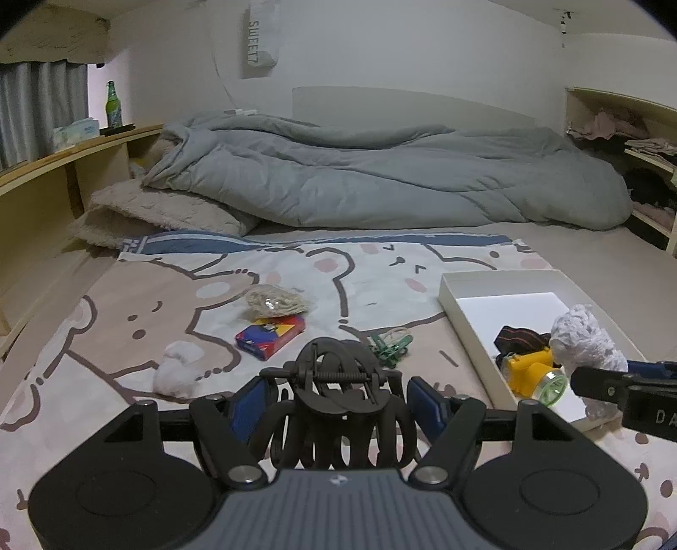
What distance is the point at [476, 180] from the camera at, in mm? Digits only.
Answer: 823
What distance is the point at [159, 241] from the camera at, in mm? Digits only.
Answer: 627
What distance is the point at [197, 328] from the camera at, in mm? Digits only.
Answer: 459
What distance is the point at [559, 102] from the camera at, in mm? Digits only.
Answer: 1072
